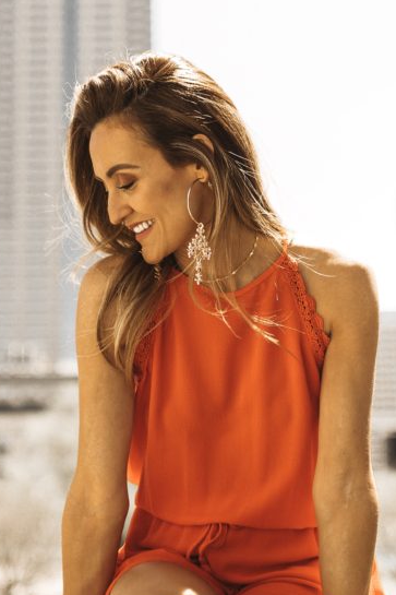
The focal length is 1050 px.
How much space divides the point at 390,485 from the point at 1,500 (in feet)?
33.6

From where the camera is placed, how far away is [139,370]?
1463 millimetres

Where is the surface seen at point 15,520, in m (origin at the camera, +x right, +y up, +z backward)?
(-4.56, -5.55, -26.33)

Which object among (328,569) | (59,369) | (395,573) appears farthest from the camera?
(59,369)

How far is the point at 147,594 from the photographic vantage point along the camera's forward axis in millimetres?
1197

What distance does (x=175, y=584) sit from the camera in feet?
3.99

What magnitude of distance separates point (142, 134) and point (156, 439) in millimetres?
413

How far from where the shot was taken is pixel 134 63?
1406 mm

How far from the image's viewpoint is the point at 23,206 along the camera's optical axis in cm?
7201

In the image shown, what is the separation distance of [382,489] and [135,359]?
27151 mm

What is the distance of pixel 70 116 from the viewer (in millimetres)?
1479

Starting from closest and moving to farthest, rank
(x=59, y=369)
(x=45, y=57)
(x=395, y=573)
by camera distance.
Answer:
(x=395, y=573), (x=59, y=369), (x=45, y=57)

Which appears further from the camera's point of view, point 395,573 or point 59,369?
point 59,369

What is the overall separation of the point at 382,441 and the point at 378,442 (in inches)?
68.5

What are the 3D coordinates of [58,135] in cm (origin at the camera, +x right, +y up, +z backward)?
(-967, 1119, -7179)

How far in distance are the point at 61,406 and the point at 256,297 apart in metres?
42.5

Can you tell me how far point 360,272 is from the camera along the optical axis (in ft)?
4.65

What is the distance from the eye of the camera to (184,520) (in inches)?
55.2

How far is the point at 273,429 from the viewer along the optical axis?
142 cm

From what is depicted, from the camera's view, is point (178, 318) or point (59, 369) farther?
point (59, 369)

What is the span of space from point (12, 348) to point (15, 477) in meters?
34.0

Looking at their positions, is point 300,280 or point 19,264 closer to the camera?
point 300,280

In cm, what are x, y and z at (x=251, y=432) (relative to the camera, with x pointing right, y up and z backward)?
(7, -18, -141)
